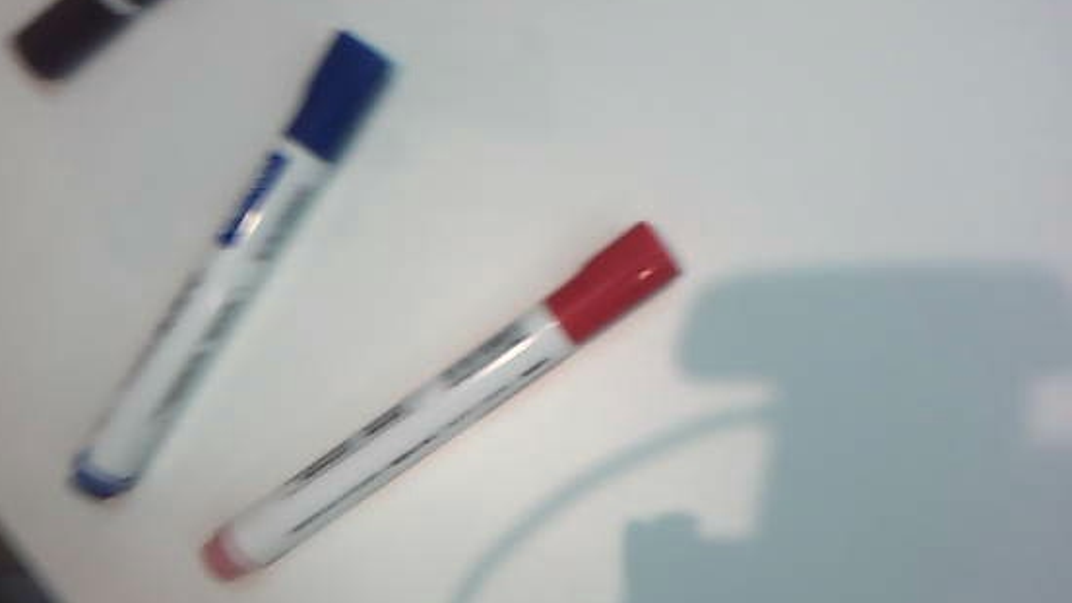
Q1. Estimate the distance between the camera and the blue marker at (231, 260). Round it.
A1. 10 in

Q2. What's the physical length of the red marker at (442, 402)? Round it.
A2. 6 in

